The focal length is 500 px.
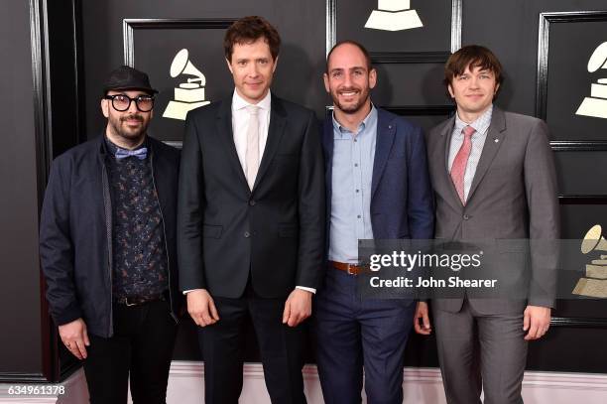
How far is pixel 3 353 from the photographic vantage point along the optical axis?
2.30 meters

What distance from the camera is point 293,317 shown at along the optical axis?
1.93m

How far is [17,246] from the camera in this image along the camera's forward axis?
227 centimetres

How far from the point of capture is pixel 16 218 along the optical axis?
2264 millimetres

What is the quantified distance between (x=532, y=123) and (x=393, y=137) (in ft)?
1.78

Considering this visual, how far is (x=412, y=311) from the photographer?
208 centimetres

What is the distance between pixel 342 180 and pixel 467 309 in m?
0.73

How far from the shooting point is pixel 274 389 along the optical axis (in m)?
2.02

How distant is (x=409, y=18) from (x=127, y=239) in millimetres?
1710

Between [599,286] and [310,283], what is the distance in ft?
5.20

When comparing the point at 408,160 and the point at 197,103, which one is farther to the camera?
the point at 197,103

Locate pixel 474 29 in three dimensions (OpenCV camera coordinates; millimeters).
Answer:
(846, -854, 2473)

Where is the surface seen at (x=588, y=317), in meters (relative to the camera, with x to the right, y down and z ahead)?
(1.44, 0.58, 2.53)

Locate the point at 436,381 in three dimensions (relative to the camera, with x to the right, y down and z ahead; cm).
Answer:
(69, 93, 260)

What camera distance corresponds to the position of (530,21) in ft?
8.03

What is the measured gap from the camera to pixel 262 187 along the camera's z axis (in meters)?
1.90

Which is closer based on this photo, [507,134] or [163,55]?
[507,134]

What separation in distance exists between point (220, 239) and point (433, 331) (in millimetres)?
1298

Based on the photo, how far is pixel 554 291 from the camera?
1925 mm

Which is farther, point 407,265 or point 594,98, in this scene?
point 594,98

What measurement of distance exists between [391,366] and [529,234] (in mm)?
777
